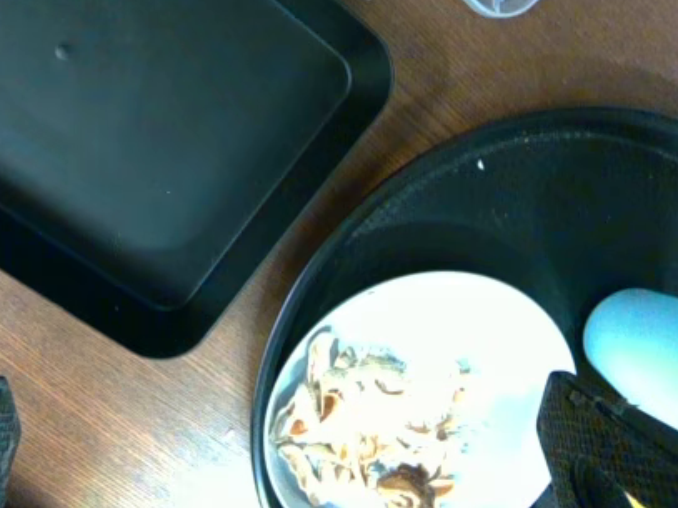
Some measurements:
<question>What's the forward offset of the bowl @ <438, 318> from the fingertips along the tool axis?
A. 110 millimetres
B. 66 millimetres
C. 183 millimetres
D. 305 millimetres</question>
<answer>C</answer>
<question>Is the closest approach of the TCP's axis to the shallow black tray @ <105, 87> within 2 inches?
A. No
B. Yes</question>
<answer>A</answer>
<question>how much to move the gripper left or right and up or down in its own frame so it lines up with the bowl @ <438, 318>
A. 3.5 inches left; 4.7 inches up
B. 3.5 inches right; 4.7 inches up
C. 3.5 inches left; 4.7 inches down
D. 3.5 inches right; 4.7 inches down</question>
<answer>D</answer>
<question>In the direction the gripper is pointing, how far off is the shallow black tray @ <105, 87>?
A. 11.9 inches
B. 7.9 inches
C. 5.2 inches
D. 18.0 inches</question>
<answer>B</answer>
